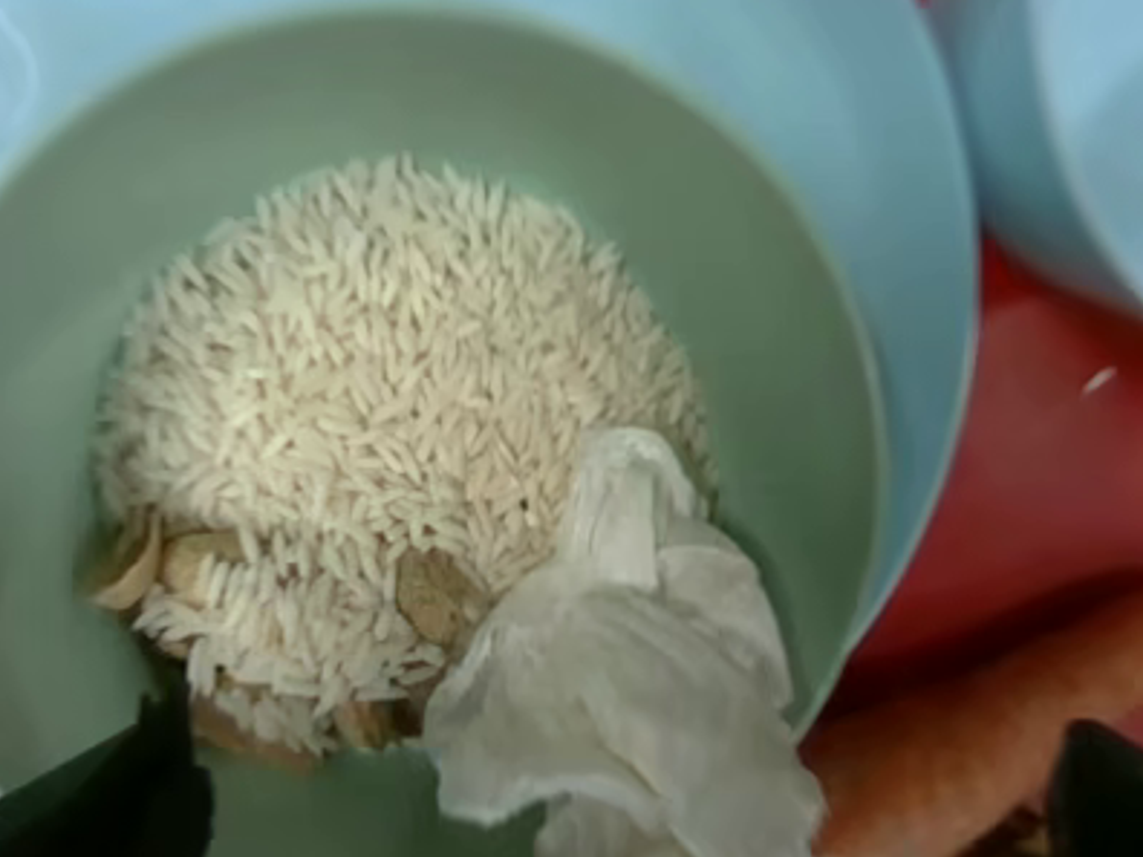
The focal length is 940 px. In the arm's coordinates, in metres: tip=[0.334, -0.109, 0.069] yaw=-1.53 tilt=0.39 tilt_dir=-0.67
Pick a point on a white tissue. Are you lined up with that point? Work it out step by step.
White tissue: at (604, 708)
Going straight down, the gripper lands at: (573, 678)
Gap right in the picture ~ 0.002 m
Gap up in the picture ~ -0.002 m
Picture right, in the arm's axes = (cos(yaw), sin(yaw)) = (cos(-1.53), sin(-1.53)) = (0.041, -0.999)
Picture up, in the arm's axes = (-sin(yaw), cos(yaw)) = (0.999, 0.041)
Move = gap right * picture right + gap up * picture up = 0.002 * (0.041, -0.999) + (-0.002) * (0.999, 0.041) = (-0.002, -0.002) m
Target = tip + move = (0.334, -0.109) + (-0.002, -0.002) = (0.332, -0.111) m
Distance to move = sqrt((-0.002)**2 + (-0.002)**2) = 0.003 m
Lined up (within 0.02 m)? 0.003 < 0.02, so yes
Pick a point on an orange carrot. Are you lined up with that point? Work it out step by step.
Orange carrot: at (930, 763)
Going straight down, the gripper lands at: (573, 678)
Gap right in the picture ~ 0.073 m
Gap up in the picture ~ -0.037 m
Picture right, in the arm's axes = (cos(yaw), sin(yaw)) = (cos(-1.53), sin(-1.53)) = (0.041, -0.999)
Picture up, in the arm's axes = (-sin(yaw), cos(yaw)) = (0.999, 0.041)
Move = gap right * picture right + gap up * picture up = 0.073 * (0.041, -0.999) + (-0.037) * (0.999, 0.041) = (-0.034, -0.074) m
Target = tip + move = (0.334, -0.109) + (-0.034, -0.074) = (0.300, -0.183) m
Distance to move = sqrt((-0.034)**2 + (-0.074)**2) = 0.081 m
Lined up (within 0.02 m)? 0.081 >= 0.02, so no
